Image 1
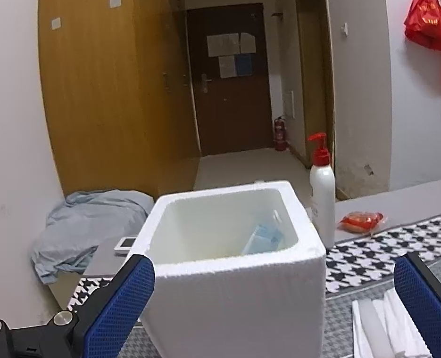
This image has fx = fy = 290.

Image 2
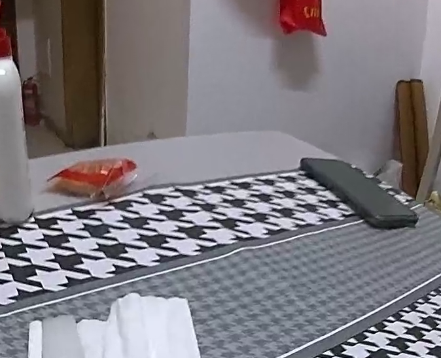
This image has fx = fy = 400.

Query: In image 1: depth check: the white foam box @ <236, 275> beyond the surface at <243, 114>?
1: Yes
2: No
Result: 2
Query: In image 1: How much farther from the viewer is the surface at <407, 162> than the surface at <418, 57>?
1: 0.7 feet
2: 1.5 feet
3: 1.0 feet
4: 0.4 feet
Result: 1
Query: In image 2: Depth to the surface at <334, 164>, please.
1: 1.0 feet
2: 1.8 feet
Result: 2
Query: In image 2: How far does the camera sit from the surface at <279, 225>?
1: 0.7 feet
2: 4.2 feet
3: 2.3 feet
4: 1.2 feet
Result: 4
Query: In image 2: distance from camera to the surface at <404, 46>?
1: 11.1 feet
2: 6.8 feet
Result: 2
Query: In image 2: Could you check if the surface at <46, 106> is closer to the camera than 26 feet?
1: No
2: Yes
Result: 2
